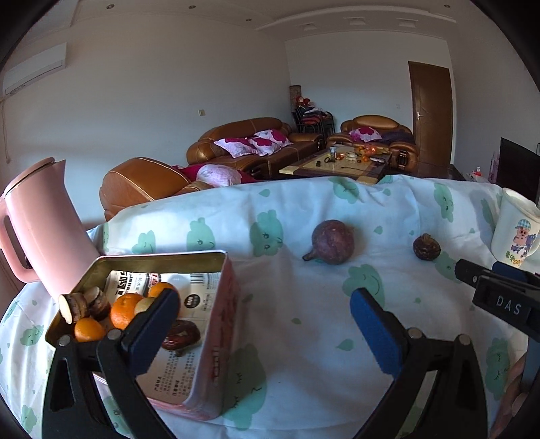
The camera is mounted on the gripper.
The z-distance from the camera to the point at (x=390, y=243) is 23 centimetres.
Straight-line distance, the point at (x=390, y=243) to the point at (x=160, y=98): 269 centimetres.
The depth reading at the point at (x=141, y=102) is 170 centimetres.
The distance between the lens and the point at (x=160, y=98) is 186 centimetres.
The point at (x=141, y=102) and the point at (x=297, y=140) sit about 241 centimetres from each other.
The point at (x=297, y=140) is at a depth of 313 centimetres.
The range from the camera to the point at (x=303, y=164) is 173 centimetres.
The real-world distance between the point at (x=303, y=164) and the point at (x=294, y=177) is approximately 25 centimetres.
